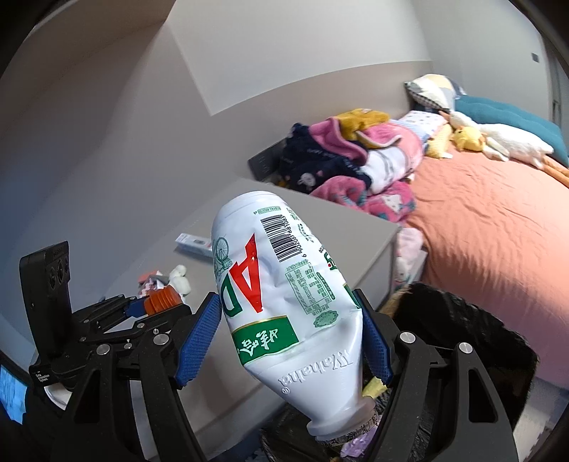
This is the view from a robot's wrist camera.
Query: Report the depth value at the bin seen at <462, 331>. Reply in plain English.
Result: The bin seen at <462, 331> appears at a camera distance of 25.1cm.
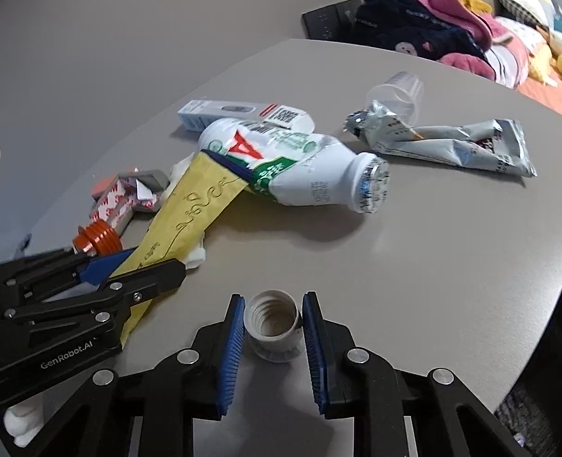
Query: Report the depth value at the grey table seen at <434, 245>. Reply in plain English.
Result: The grey table seen at <434, 245> appears at a camera distance of 14.1cm.
